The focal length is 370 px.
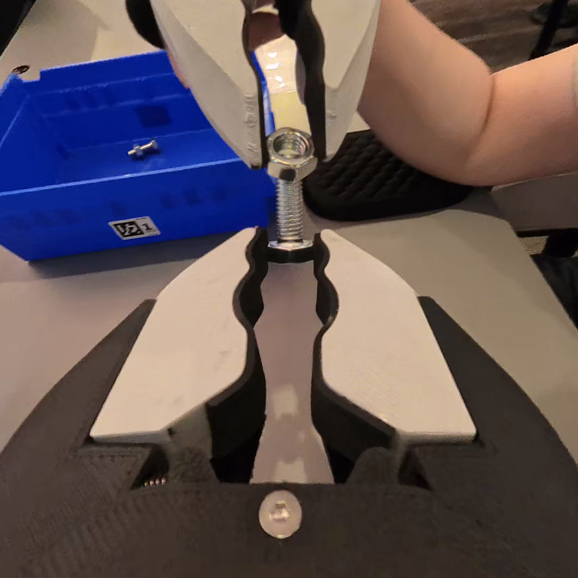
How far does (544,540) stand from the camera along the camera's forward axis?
0.054m

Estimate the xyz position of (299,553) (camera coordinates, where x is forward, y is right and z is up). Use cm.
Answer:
(5.0, 0.1, -3.3)

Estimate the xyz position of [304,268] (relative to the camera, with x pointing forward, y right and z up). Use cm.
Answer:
(35.4, 1.5, 2.2)

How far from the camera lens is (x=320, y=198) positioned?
37.3 centimetres

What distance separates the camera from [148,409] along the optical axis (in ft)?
0.230

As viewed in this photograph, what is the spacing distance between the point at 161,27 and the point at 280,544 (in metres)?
0.128

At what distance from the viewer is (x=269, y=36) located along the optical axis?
0.167 metres

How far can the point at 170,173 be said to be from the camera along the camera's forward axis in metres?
0.293

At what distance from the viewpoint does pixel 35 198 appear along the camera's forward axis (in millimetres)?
304

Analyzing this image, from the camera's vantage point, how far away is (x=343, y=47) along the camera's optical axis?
0.343 feet

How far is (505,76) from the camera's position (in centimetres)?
30.1

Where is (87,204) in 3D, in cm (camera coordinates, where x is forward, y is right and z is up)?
(31.9, -17.8, 7.6)

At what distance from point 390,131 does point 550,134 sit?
127mm

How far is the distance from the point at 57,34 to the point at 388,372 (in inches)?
41.02

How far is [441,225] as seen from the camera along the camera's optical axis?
1.192 feet

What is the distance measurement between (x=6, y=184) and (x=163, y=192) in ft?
0.651
